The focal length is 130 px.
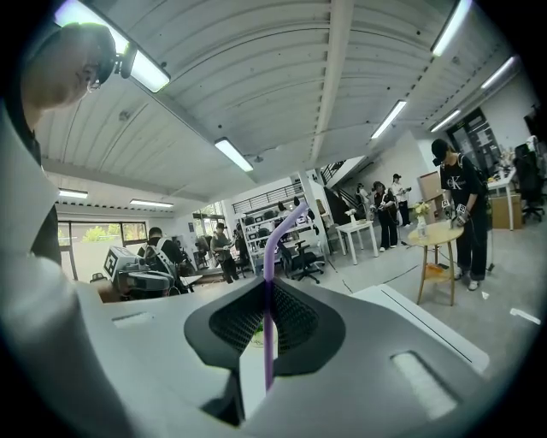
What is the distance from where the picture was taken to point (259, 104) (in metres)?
1.480

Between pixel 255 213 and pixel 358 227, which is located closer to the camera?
pixel 358 227

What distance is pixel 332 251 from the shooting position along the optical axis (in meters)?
3.393

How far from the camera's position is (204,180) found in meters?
3.216

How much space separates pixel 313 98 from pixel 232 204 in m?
4.220

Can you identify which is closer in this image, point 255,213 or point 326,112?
point 326,112

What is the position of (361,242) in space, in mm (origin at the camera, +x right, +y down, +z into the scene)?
(2237, 643, 2835)

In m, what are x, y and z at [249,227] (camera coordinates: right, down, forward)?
(-0.634, 0.333, 3.807)

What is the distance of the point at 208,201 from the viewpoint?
4305 mm

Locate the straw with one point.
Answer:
(270, 256)

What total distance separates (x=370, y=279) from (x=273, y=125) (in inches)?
117.45

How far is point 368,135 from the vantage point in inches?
107.82

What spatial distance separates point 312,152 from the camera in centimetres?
324.2

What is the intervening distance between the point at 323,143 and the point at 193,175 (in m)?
3.292

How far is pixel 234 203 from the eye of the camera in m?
4.899

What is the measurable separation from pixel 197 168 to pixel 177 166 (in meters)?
0.425

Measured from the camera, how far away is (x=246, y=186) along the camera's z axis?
4.171m

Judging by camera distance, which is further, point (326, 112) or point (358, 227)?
point (358, 227)
